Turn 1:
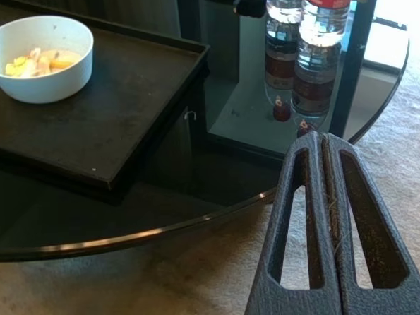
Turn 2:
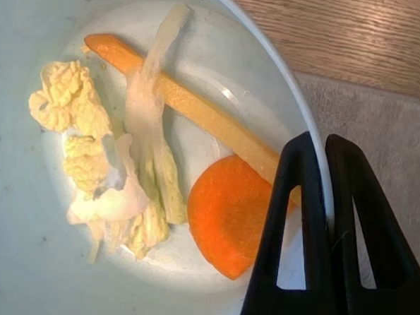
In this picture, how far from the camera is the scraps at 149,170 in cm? Around 15.9 cm.
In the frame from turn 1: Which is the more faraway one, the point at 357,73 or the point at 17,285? The point at 17,285.
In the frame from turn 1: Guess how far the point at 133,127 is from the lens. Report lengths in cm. Around 51.4 cm.
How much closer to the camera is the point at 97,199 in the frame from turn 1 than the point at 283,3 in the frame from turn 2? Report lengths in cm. 33.1 cm.
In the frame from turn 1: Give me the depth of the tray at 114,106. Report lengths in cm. Around 53.6 cm.
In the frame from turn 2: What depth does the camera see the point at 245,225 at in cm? Around 15.2 cm.
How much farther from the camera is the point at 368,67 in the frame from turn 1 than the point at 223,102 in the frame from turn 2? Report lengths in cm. 45.1 cm.
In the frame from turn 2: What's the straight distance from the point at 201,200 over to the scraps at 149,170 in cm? Around 2.0 cm.
